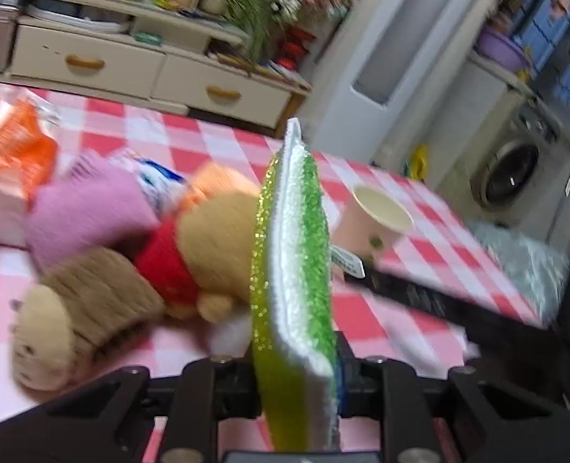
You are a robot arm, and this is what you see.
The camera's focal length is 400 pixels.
Could you estimate how far the spot at pixel (408,36) is from the camera in metres? 1.276 m
Would you say the spot at pixel (158,257) is behind the spot at pixel (317,5), depth-wise, from the camera's view? nope
The spot at pixel (158,257) to the spot at pixel (408,36), how far in metres? 1.375 m
What's the z-distance of the spot at pixel (116,17) from the camera in metres? 1.068 m
Determine the additional camera distance of the spot at pixel (228,137) over the spot at pixel (26,116). In metres, please. 0.273 m
